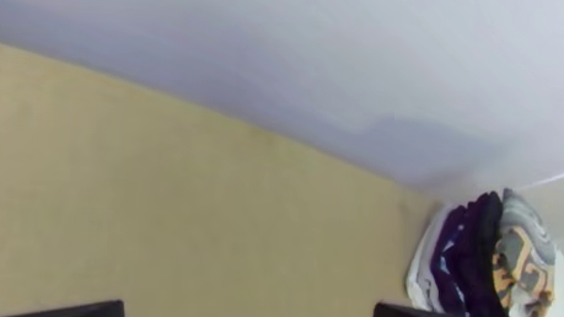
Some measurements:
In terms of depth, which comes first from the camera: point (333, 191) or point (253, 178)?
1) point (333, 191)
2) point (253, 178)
2
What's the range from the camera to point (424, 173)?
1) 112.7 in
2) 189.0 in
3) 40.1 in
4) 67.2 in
3
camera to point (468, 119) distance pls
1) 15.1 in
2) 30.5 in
2
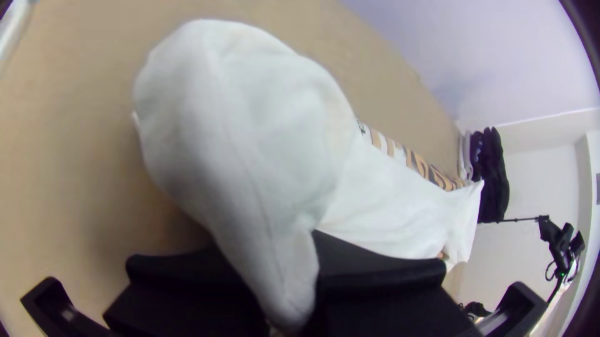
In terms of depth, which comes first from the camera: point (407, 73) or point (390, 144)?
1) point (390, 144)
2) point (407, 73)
1
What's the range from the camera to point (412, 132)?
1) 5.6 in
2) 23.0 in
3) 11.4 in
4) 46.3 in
3
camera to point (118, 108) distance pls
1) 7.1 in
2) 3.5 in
2
